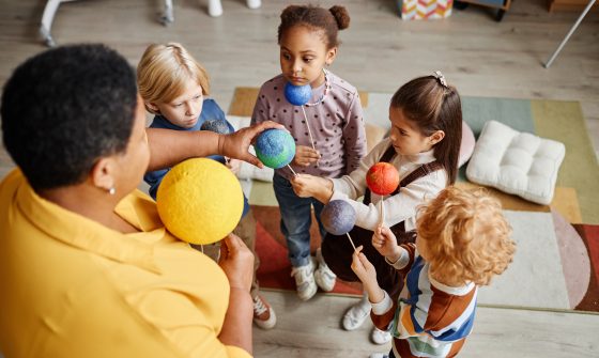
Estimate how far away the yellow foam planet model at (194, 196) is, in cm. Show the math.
Edge pixels: (155, 201), (244, 201)
True span: about 19.3 cm
Span in the image = 244 - 155 = 89 px
Focal length: about 470 px
Distance from the camera = focal length * true span / span in the image = 470 * 19.3 / 89 = 101.9 cm
